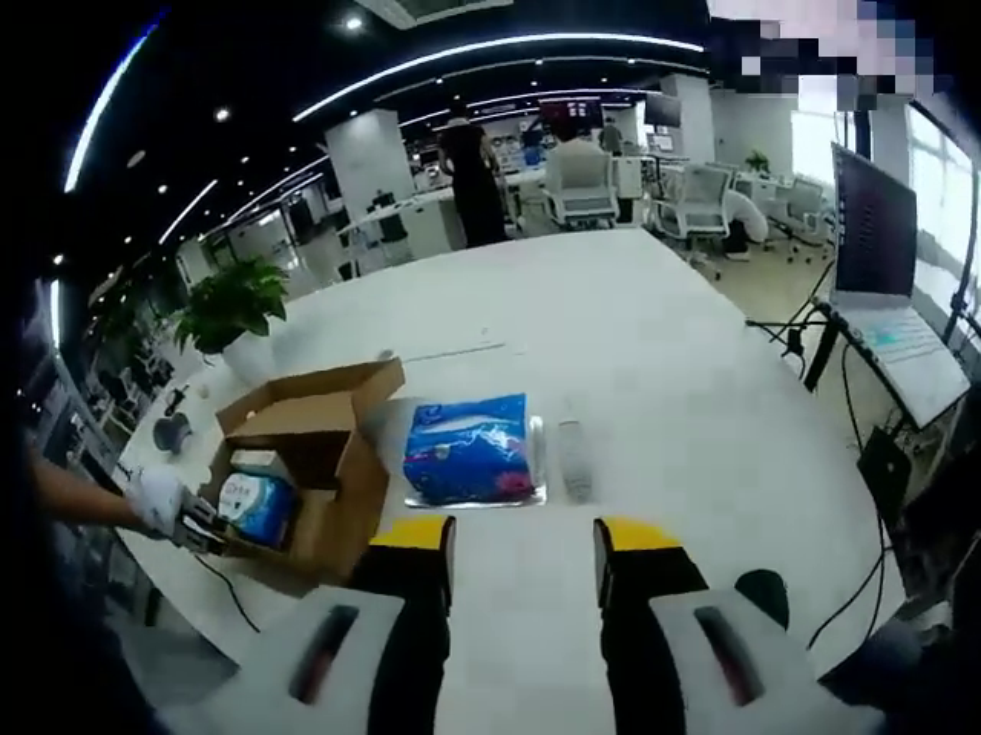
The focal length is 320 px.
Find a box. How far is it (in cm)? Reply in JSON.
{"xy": [304, 417], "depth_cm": 37.4}
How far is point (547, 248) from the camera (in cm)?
90.6
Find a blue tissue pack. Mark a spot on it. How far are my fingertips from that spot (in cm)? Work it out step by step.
Where the fingertips would meet: at (542, 506), depth ~ 12.8 cm
Blue tissue pack: at (471, 460), depth ~ 30.3 cm
Forward = object depth - fingertip depth = 30.3 - 12.8 = 17.5 cm
Right of the fingertips ~ -5.4 cm
Down from the fingertips ~ 2.8 cm
Straight-line distance = sqrt(forward**2 + right**2 + down**2) = sqrt(17.5**2 + (-5.4)**2 + 2.8**2) = 18.5 cm
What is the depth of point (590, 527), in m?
0.282
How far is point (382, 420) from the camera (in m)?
0.451
